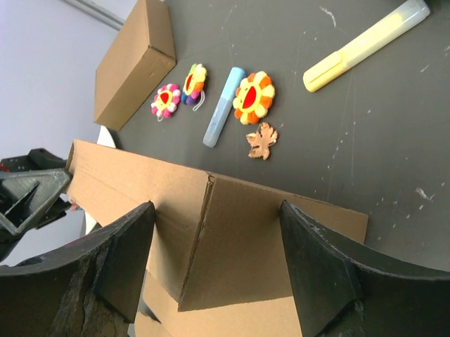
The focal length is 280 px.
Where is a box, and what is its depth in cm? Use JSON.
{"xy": [139, 57], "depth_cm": 52.5}
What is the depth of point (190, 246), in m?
0.122
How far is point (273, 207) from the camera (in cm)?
15.0
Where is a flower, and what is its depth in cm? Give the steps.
Location: (255, 93)
Edge pixels: (241, 122), (265, 74)
Size in pixels = sqrt((265 - 241)**2 + (122 - 74)**2) = 54 px
Physical size ~ 6.7 cm
Depth = focal length * physical size / size in pixels = 280 * 6.7 / 54 = 34.7 cm
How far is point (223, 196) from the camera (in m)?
0.127
